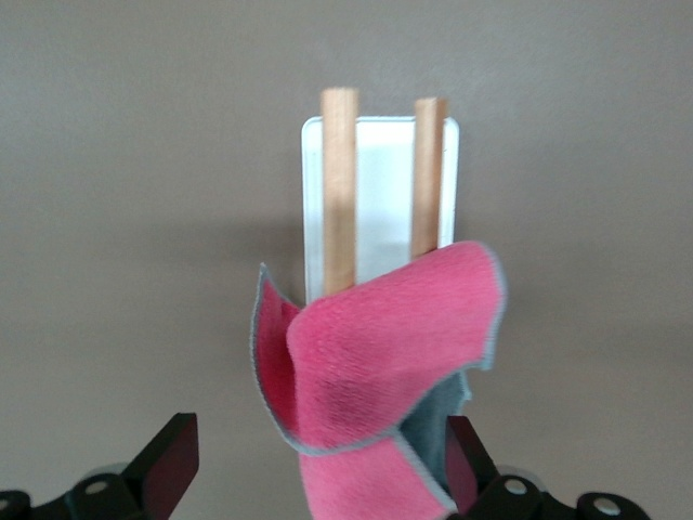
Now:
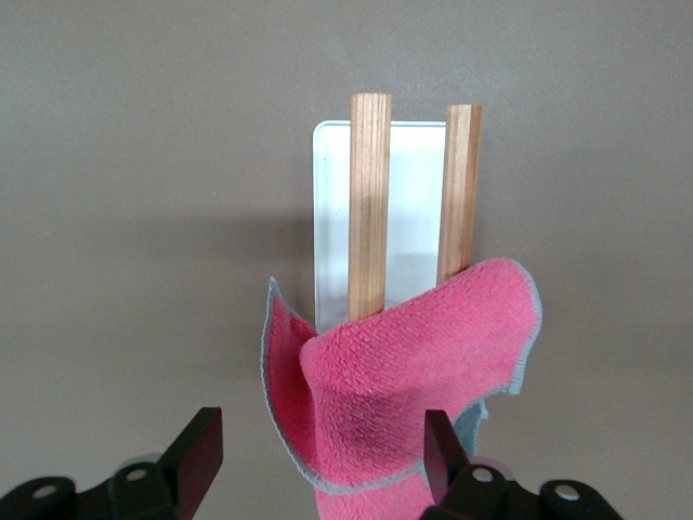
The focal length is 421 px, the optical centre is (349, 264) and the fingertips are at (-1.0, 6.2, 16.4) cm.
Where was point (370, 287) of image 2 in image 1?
[342, 265]
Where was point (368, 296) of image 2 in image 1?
[340, 272]
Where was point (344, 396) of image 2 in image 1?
[318, 364]
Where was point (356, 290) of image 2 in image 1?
[329, 268]
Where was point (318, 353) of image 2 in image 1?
[297, 327]
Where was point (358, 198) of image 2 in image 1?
[329, 184]
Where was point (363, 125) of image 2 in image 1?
[332, 116]
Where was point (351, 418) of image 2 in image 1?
[325, 384]
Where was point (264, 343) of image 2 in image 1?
[254, 323]
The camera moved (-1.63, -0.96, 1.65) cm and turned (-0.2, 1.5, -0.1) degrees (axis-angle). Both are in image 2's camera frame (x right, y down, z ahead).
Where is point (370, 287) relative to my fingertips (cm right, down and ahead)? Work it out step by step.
Same point in image 1: (342, 265)
Lens distortion: small
Without the rotation = (342, 265) rotated by (0.2, -1.5, 0.1) degrees = (331, 264)
Parallax in x = 331 - 370 = -39 px
Pixels from centre = 331 - 349 = -18 px
Depth = (focal length * move right - pixels from centre * move ahead) / parallax = (421 * (-1.63) - (-18) * 1.65) / (-39) = (-686.23 - (-29.7)) / (-39) = -656.53 / (-39) = 16.8 cm
Right of the camera = (x - centre x) * depth / focal length = (370 - 349) * 16.8 / 421 = 0.8 cm
Down from the camera = (y - centre y) * depth / focal length = (287 - 264) * 16.8 / 421 = 0.9 cm
From the fingertips = (right, down, depth) - fingertips = (0.8, 0.9, 16.8) - (-1.0, 6.2, 16.4) = (1.8, -5.3, 0.4) cm
Between the fingers? no
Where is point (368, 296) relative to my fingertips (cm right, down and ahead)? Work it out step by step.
Same point in image 1: (340, 272)
Lens distortion: small
Without the rotation = (340, 272) rotated by (0.2, -1.5, 0.1) degrees = (329, 271)
Parallax in x = 329 - 368 = -39 px
Pixels from centre = 329 - 349 = -20 px
Depth = (focal length * move right - pixels from centre * move ahead) / parallax = (421 * (-1.63) - (-20) * 1.65) / (-39) = (-686.23 - (-33)) / (-39) = -653.23 / (-39) = 16.7 cm
Right of the camera = (x - centre x) * depth / focal length = (368 - 349) * 16.7 / 421 = 0.8 cm
Down from the camera = (y - centre y) * depth / focal length = (296 - 264) * 16.7 / 421 = 1.3 cm
From the fingertips = (right, down, depth) - fingertips = (0.8, 1.3, 16.7) - (-1.0, 6.2, 16.4) = (1.8, -4.9, 0.3) cm
Between the fingers? no
